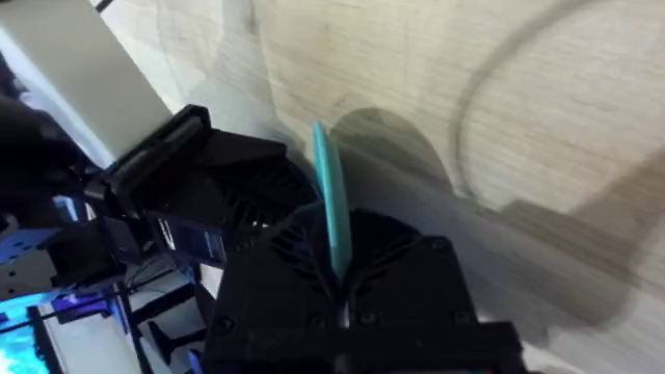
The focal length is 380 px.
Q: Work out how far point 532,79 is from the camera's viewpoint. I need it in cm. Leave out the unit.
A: 14.2
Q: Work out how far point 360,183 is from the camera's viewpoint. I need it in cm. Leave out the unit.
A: 23.1
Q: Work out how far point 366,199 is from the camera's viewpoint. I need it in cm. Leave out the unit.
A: 23.1
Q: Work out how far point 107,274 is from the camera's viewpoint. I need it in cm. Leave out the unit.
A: 45.6
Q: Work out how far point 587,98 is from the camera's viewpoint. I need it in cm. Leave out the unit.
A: 13.1
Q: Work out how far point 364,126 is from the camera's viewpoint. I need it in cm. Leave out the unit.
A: 21.3
